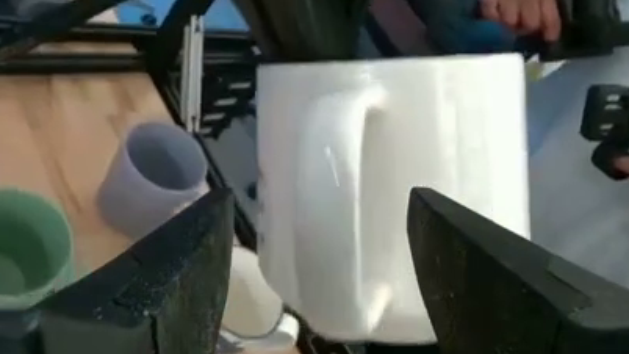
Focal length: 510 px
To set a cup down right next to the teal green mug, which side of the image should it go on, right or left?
Left.

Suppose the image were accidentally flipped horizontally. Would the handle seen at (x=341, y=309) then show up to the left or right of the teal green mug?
Left.

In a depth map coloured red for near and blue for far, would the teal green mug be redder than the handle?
No.

